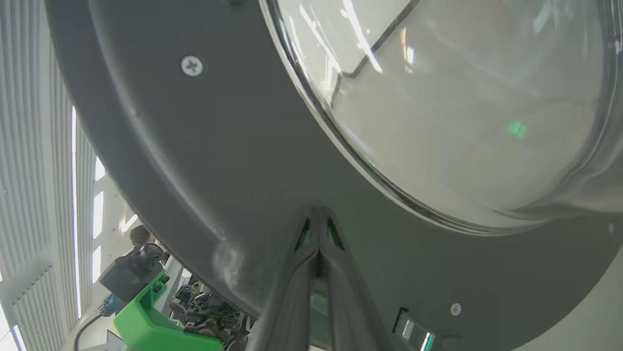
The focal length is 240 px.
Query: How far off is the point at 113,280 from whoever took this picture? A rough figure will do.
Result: The scene depth at the point at 113,280 is 0.35 meters.
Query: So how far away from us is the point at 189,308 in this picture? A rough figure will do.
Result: Seen from the camera, the point at 189,308 lies at a depth of 0.40 meters.
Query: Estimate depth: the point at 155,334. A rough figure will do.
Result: The camera is separated from the point at 155,334 by 0.35 meters.
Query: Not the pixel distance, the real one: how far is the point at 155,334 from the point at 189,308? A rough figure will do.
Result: The direct distance between the point at 155,334 and the point at 189,308 works out to 0.06 meters.
